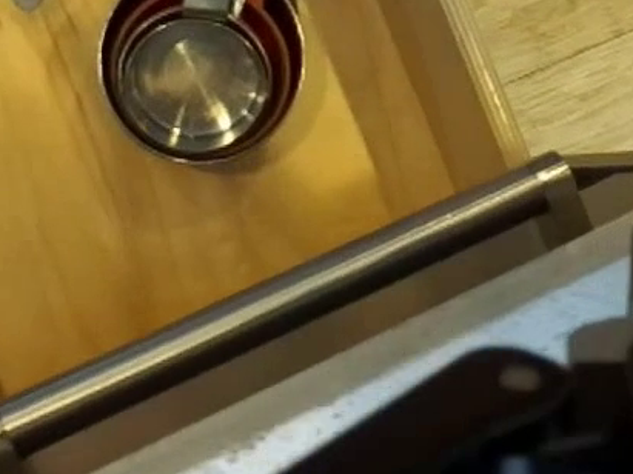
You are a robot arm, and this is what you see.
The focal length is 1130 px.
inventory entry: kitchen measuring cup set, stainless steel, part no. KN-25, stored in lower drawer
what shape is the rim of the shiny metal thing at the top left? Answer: round, like a circle
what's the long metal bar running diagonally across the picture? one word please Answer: handle
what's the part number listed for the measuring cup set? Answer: the part number listed is KN-25.
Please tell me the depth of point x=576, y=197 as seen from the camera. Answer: 31.6 cm
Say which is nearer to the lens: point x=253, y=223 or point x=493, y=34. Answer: point x=253, y=223
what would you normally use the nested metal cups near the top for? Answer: they're normally used for measuring out ingredients.
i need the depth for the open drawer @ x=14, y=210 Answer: 51.4 cm
